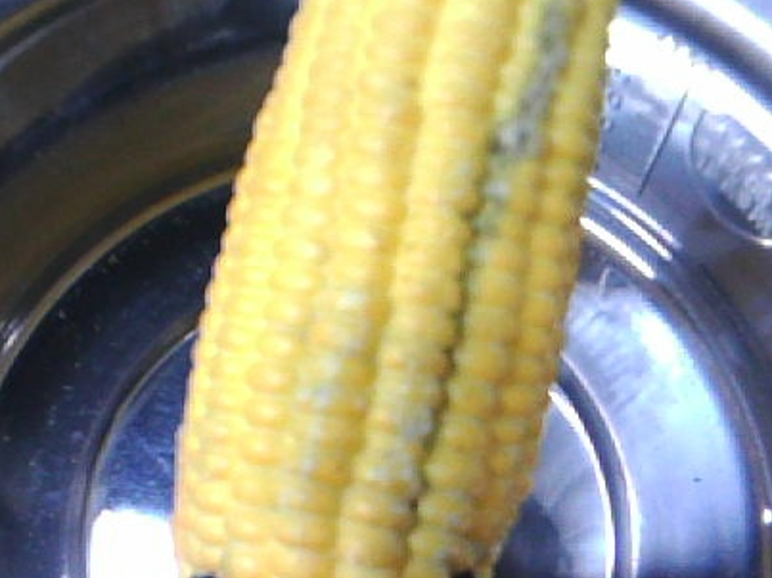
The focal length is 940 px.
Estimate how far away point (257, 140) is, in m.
0.109
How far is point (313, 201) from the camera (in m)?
0.098
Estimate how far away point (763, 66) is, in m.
0.156
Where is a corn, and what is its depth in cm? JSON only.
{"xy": [378, 351], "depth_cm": 9.3}
